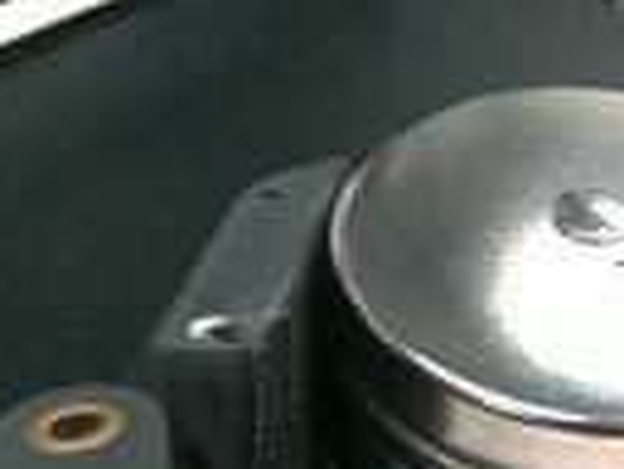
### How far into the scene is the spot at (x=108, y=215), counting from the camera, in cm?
Around 21.4 cm.

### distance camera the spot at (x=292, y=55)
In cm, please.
Around 25.8 cm.

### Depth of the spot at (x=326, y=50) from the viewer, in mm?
Around 259 mm.

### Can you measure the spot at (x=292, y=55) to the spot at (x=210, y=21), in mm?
Around 28 mm.

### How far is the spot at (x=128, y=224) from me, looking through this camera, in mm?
Around 211 mm.

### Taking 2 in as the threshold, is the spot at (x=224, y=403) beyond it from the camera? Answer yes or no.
Yes.

